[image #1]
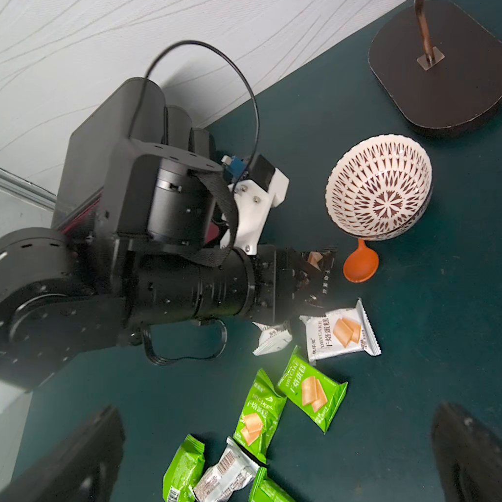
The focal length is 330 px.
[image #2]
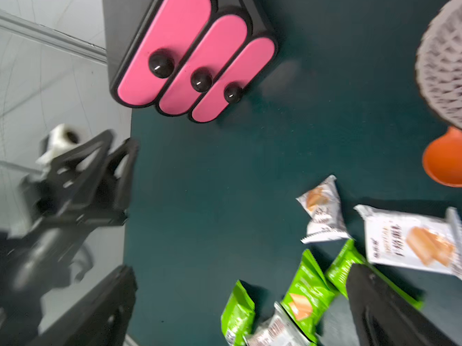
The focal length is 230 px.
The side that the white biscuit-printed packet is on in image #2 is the right.
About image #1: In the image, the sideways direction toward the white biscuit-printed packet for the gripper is right.
